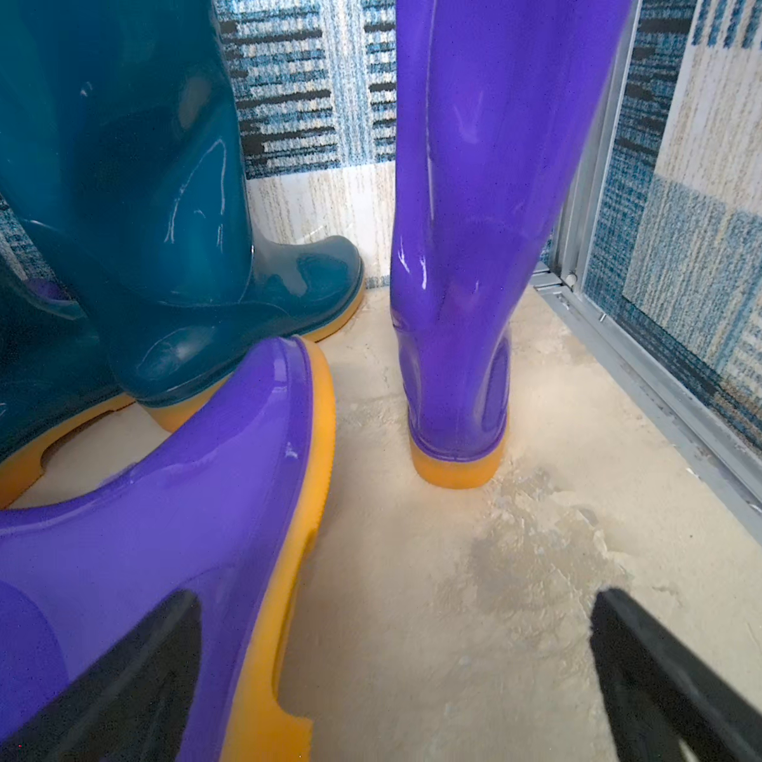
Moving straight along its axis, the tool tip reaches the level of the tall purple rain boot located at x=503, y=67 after 9.9 cm.
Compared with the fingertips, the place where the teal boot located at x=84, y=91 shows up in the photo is higher.
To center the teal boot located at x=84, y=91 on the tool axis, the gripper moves 14.7 cm to the left and 11.0 cm up.
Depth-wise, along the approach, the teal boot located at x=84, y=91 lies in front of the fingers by 16.9 cm.
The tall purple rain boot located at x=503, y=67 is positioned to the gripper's right.
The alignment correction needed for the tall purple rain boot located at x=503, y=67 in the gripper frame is 3.2 cm to the right and 10.9 cm up.
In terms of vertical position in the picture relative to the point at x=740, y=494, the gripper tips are further down.
